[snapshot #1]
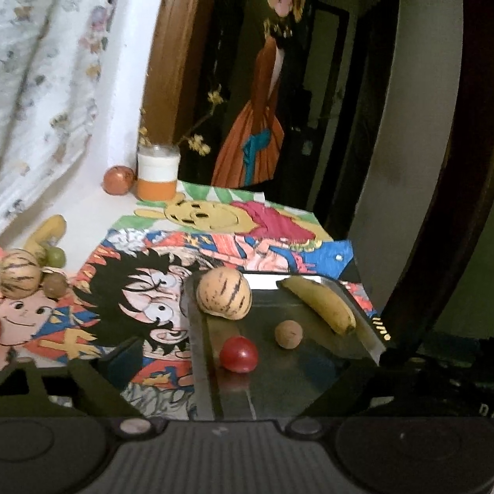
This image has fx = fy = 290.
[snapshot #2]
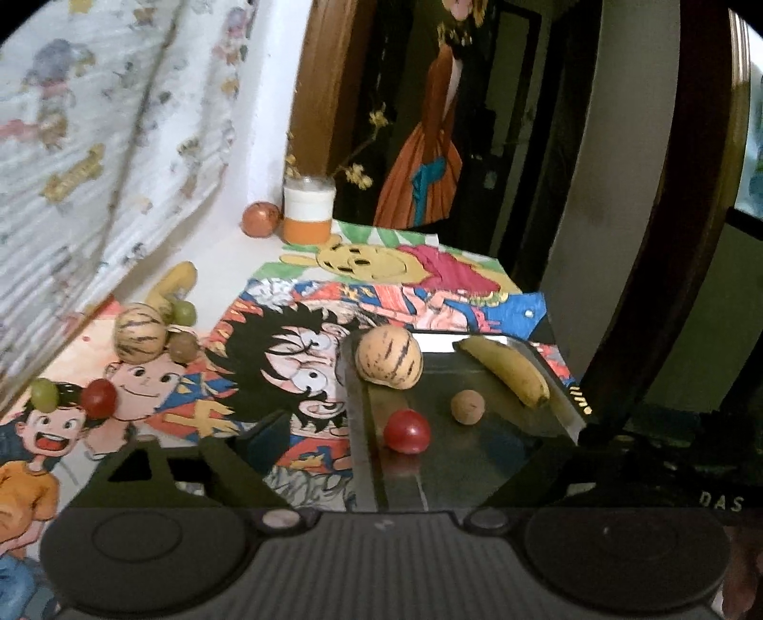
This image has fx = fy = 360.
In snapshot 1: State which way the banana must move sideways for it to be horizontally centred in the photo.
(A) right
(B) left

A

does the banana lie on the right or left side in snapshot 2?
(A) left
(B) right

A

